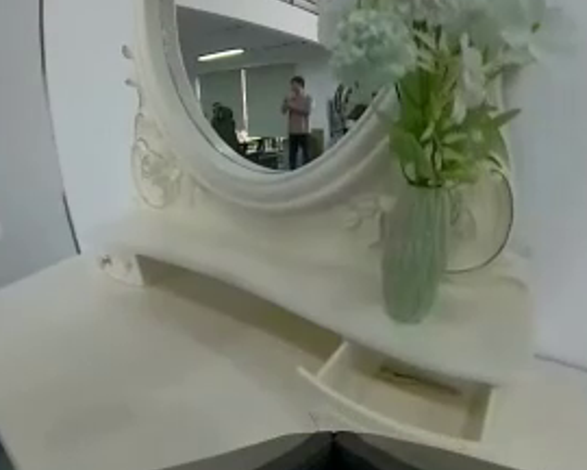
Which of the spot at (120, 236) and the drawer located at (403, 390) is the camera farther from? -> the spot at (120, 236)
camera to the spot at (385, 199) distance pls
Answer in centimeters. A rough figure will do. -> 35 centimeters
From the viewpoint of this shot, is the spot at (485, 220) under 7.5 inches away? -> no
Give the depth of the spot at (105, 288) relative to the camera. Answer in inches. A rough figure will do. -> 22 inches
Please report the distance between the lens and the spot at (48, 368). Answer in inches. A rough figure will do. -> 15 inches
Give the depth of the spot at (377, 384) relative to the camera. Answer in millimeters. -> 303 millimeters
